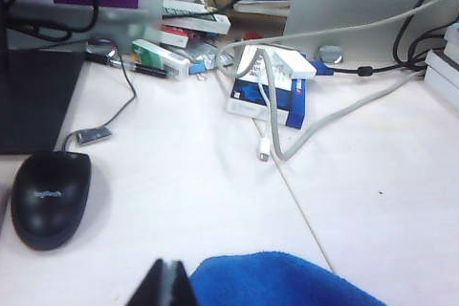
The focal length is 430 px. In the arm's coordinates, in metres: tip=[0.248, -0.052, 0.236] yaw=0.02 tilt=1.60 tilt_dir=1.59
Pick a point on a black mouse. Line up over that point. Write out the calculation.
Black mouse: at (51, 196)
Spot straight below the gripper: below the image
Offset right in the image: about -0.105 m
Offset up in the image: about 0.203 m
Image right, in the arm's axes = (cos(yaw), sin(yaw)) = (cos(0.02), sin(0.02)) = (1.000, 0.020)
Image up, in the arm's axes = (-sin(yaw), cos(yaw)) = (-0.020, 1.000)
Move = offset right * image right + offset up * image up = -0.105 * (1.000, 0.020) + 0.203 * (-0.020, 1.000) = (-0.109, 0.201) m
New position = tip + move = (0.248, -0.052) + (-0.109, 0.201) = (0.139, 0.149) m
Length of the move = sqrt((-0.109)^2 + 0.201^2) = 0.229 m
Lined up before moving (within 0.02 m)? 0.229 >= 0.02, so no
